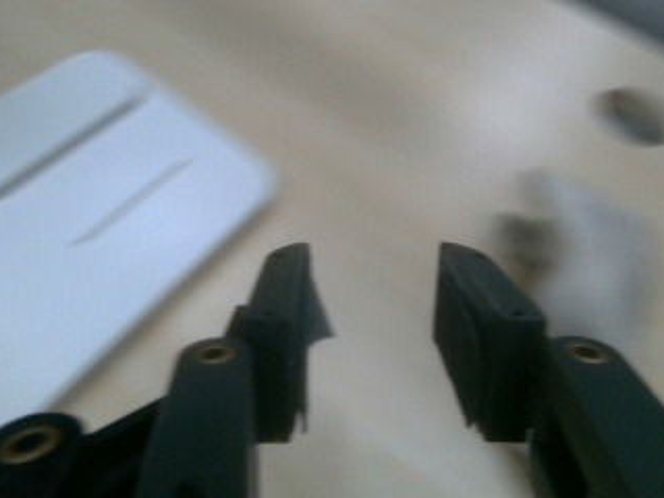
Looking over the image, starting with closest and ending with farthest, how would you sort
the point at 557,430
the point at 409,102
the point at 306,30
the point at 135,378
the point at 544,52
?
the point at 557,430, the point at 135,378, the point at 409,102, the point at 306,30, the point at 544,52

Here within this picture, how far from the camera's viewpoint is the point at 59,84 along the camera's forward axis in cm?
20.6

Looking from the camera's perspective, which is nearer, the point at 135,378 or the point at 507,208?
the point at 135,378

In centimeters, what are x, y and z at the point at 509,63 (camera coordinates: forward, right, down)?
(29.2, 11.5, -12.1)

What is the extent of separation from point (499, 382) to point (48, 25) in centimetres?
30.0

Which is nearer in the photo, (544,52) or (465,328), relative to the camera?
(465,328)

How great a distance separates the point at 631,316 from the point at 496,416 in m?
0.123

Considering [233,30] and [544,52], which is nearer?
[233,30]

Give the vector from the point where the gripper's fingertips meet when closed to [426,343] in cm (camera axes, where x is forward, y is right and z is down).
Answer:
(7.8, 3.1, 3.3)

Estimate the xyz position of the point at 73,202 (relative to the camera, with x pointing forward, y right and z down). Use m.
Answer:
(0.184, -0.106, -0.019)

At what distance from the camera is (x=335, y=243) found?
0.684 ft

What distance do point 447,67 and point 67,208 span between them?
0.226 meters

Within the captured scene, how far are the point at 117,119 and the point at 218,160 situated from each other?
51mm

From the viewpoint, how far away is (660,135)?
276 millimetres

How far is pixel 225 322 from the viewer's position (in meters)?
0.184

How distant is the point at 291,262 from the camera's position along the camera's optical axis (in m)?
0.093

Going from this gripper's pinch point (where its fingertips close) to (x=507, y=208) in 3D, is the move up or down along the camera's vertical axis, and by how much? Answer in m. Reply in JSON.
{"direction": "up", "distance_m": 0.027}

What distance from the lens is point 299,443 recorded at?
16.5cm

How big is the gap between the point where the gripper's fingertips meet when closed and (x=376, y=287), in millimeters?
89

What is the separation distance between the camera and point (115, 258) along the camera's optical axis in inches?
6.96

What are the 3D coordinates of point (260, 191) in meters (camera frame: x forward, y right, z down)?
(0.202, -0.032, -0.025)

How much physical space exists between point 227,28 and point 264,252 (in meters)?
0.156

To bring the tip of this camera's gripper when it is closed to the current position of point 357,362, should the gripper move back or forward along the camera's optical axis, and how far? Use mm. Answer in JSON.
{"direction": "forward", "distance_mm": 70}

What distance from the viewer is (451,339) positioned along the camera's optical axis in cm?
8.7

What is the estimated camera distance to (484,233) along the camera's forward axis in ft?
0.728

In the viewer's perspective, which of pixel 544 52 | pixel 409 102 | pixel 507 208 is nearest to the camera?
pixel 507 208

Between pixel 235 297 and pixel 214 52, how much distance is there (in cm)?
15.4
